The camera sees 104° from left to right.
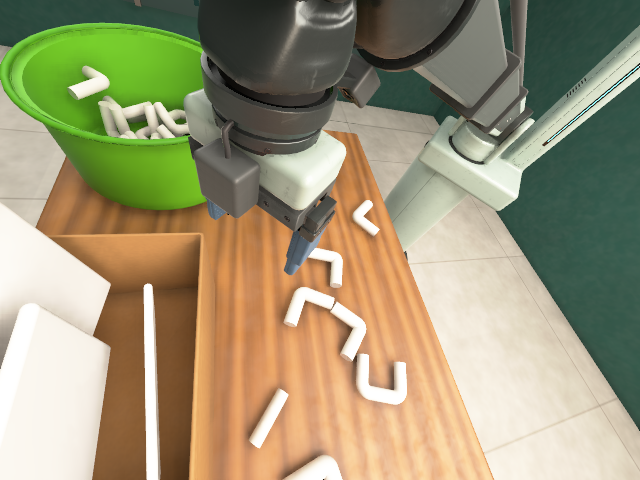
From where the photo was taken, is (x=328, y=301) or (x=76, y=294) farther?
(x=328, y=301)

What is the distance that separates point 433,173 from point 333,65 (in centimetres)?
95.9

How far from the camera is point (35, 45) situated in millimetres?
504

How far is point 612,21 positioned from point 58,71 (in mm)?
2761

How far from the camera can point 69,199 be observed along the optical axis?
0.579 m

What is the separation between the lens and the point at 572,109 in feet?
2.435

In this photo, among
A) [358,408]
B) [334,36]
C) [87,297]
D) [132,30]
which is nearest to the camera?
[334,36]

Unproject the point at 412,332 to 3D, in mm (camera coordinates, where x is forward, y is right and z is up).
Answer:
(634, 235, -235)

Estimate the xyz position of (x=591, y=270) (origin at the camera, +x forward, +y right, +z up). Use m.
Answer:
(1.665, 1.812, -0.204)

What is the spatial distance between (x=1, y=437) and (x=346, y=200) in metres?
0.761

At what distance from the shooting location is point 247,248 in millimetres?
634

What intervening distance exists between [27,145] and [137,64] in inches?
53.58

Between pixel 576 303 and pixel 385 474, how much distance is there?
82.69 inches

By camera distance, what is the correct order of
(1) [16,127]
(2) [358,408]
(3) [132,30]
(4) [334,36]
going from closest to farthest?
(4) [334,36] < (2) [358,408] < (3) [132,30] < (1) [16,127]

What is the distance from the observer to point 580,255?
1.716m

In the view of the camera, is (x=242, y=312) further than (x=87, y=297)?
Yes

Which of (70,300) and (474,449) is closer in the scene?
(70,300)

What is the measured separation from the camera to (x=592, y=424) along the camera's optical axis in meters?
1.425

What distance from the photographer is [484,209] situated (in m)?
2.234

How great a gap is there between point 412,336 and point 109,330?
651mm

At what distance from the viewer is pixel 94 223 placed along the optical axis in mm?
566

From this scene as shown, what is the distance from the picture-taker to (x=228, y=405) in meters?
0.460

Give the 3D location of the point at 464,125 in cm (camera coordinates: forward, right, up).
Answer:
(84.6, 49.0, 38.8)
